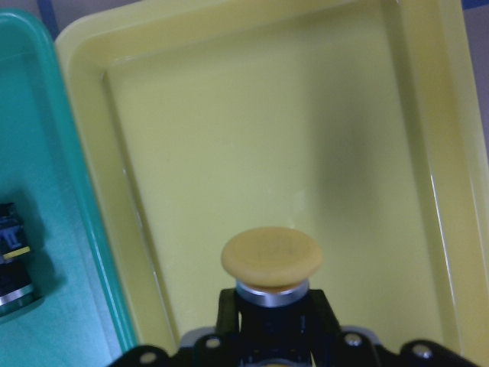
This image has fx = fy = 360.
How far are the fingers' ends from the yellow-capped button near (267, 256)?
About 3.3 cm.

